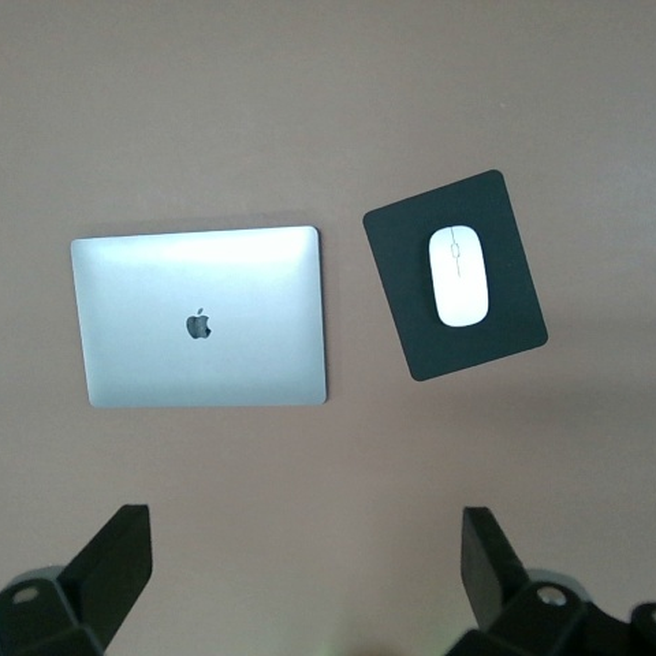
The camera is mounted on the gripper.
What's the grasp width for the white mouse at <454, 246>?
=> It's about 0.058 metres across.
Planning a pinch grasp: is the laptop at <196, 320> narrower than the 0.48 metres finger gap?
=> Yep.
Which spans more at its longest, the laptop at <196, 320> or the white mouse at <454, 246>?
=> I think the laptop.
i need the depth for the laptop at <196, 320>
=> It's about 0.640 metres away.
